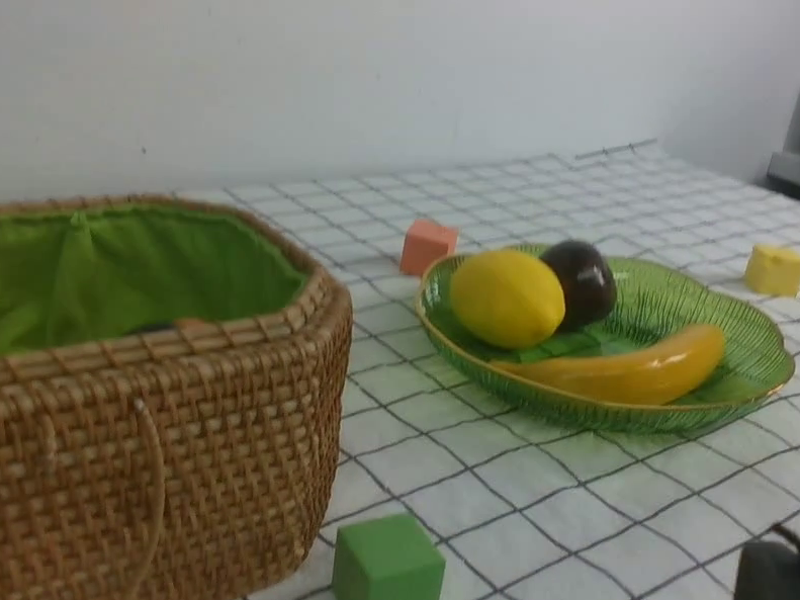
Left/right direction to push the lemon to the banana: right.
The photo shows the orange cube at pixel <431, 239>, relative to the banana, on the left.
